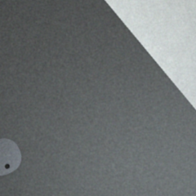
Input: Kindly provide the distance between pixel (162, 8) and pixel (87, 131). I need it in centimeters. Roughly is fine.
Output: Just about 200 centimeters.
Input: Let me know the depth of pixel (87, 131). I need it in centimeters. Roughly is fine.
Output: That's 21 centimeters.
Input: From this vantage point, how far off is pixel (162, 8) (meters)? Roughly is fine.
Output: I'd say 1.98 meters.
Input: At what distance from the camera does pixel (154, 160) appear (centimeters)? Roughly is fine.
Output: Somewhere near 26 centimeters.
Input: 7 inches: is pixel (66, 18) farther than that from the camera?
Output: Yes
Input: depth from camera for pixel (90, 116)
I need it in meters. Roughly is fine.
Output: Pixel (90, 116) sits about 0.22 meters away.
